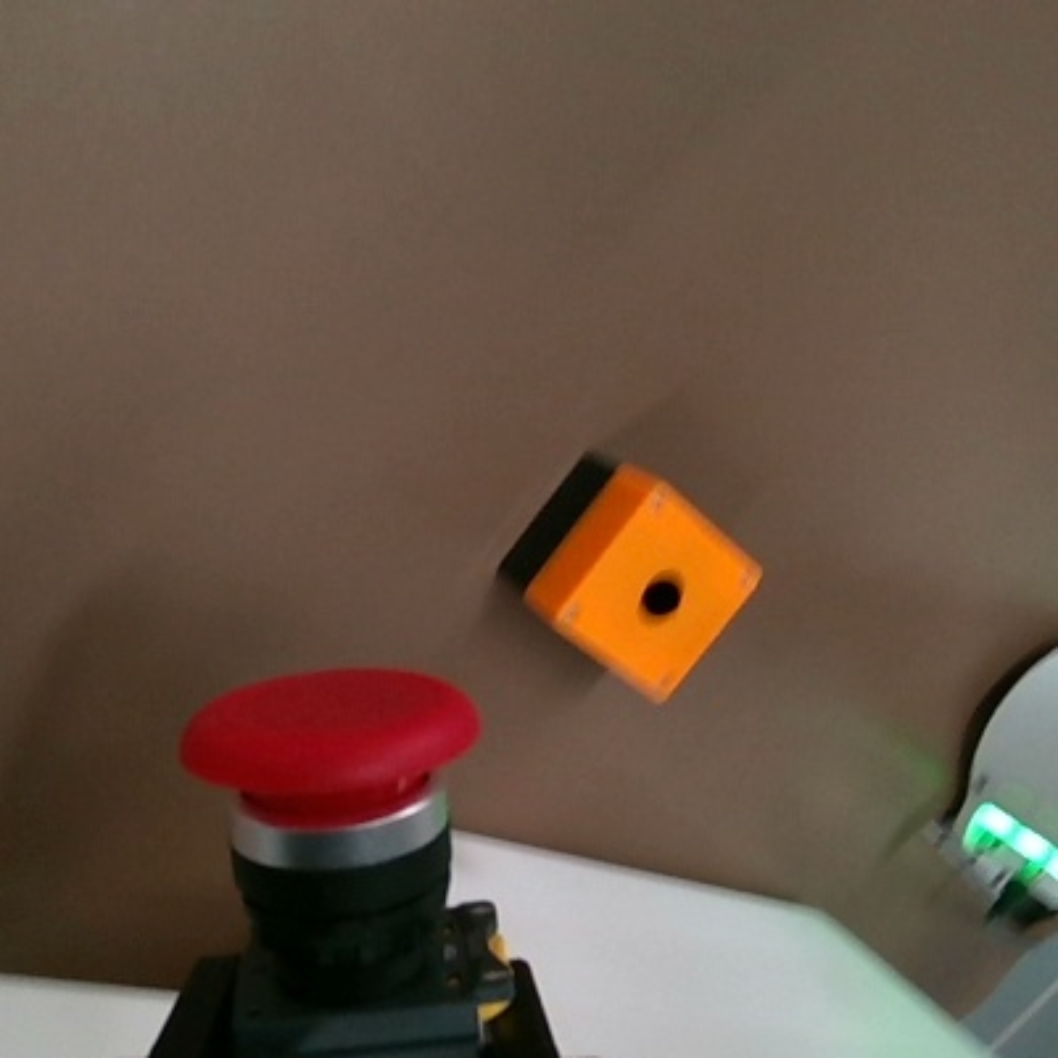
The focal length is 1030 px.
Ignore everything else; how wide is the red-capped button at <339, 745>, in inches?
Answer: 1.5 in
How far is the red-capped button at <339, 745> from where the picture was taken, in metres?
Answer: 0.122 m
